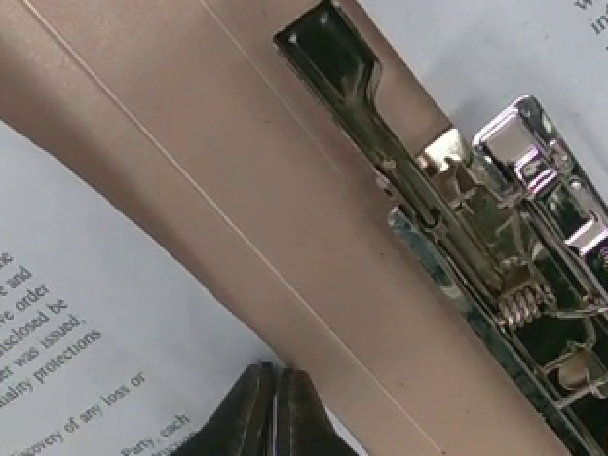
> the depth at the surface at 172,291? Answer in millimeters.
141 mm or so.
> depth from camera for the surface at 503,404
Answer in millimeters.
It's about 152 mm away.
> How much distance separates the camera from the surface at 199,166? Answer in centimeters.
About 13.1 cm.
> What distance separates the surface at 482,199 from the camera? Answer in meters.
Roughly 0.130 m.
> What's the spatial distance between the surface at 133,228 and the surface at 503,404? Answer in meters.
0.081 m or so.
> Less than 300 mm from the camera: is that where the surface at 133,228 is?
yes
